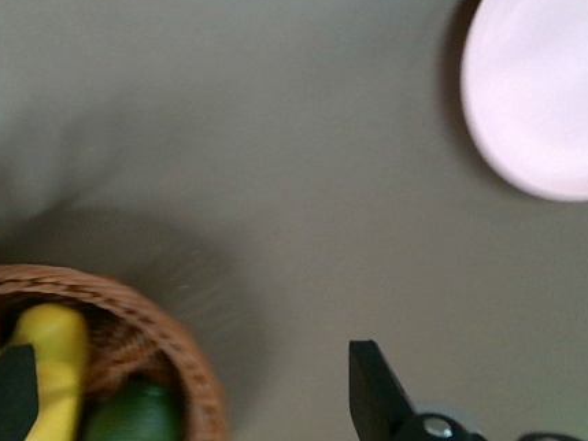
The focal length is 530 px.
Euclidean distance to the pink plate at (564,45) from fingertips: 33.8 cm
